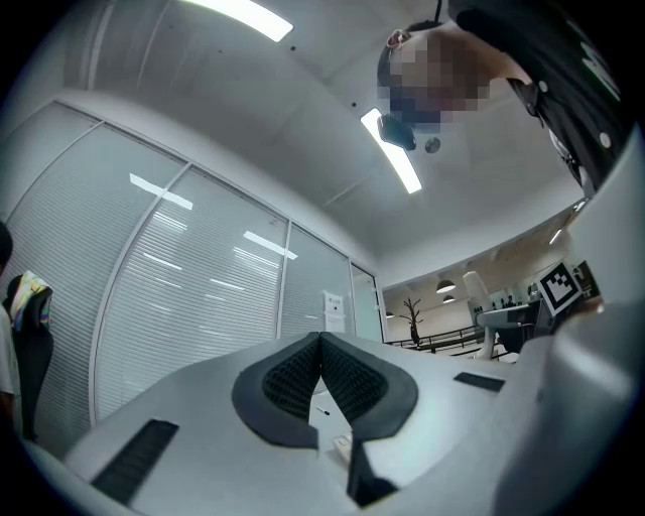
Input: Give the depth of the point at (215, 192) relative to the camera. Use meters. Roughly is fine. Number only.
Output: 1.0
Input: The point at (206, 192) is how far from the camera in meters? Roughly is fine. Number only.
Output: 1.0
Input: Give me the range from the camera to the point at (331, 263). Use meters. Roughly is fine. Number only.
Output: 1.9
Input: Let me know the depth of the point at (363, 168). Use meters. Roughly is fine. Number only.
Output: 2.2
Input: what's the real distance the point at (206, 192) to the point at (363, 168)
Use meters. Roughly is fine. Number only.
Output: 2.2
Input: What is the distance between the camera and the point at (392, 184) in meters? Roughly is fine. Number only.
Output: 2.4
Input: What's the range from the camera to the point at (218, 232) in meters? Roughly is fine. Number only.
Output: 1.0
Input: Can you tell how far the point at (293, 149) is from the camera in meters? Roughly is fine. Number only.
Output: 1.9
